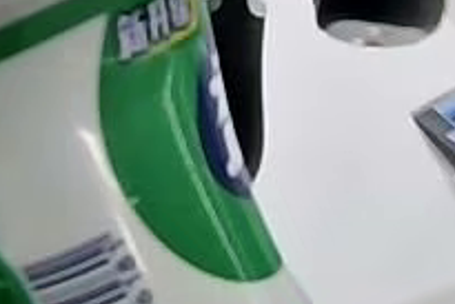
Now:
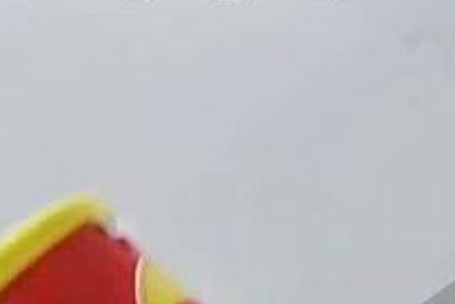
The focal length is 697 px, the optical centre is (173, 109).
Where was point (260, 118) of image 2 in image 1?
hidden
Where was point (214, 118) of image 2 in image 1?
hidden
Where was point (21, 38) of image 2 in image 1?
out of view
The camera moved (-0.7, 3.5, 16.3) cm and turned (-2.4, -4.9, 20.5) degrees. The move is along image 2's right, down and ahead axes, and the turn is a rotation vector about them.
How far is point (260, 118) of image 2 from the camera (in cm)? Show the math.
Match in image 1: hidden, so can't triangulate
Estimated depth ≈ 97.5 cm
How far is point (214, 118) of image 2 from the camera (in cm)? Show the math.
Match in image 1: hidden, so can't triangulate
Estimated depth ≈ 93.7 cm
